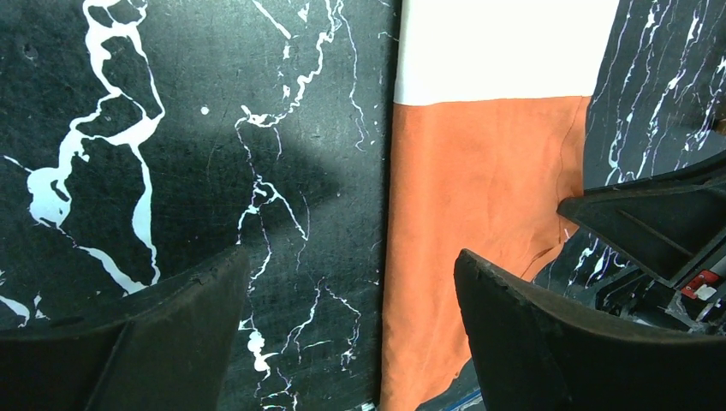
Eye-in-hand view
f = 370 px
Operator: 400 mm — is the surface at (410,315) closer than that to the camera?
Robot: yep
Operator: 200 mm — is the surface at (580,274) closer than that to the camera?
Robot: nope
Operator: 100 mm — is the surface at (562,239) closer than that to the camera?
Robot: nope
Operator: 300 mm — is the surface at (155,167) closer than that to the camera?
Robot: yep
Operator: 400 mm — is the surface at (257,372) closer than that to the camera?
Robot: yep
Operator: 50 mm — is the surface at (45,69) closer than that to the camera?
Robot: nope
